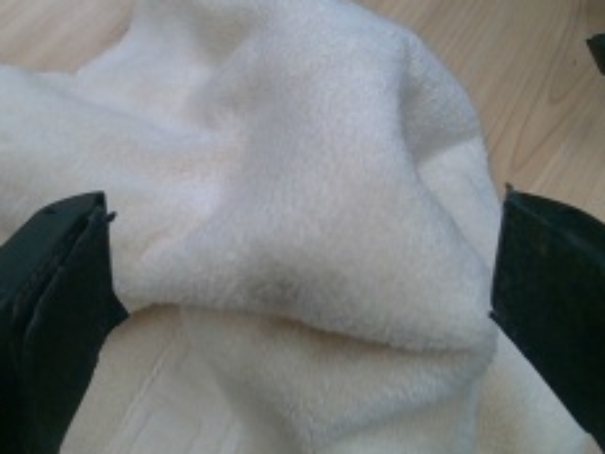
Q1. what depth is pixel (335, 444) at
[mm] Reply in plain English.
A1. It's about 159 mm away.

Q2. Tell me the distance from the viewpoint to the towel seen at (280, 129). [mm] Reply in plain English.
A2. Somewhere near 169 mm.

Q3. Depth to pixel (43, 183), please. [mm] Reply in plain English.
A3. 176 mm.

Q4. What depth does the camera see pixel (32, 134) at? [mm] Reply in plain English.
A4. It's 182 mm away.

